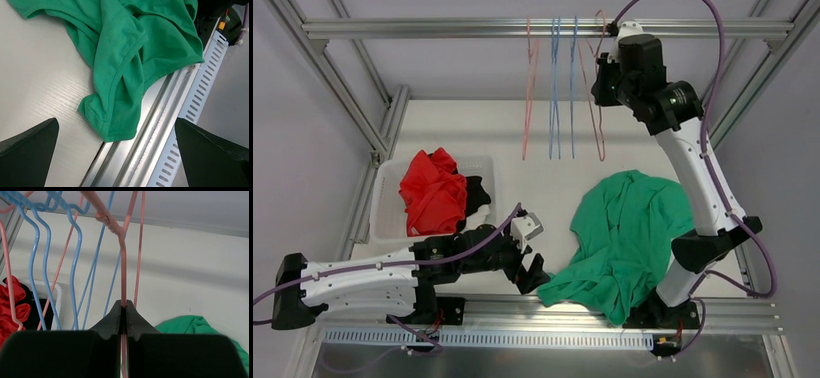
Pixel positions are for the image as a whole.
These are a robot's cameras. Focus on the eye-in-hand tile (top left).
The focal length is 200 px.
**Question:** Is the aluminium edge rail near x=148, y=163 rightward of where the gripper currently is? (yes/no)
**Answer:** Yes.

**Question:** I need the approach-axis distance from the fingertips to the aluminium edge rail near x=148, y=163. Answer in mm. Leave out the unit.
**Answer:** 40

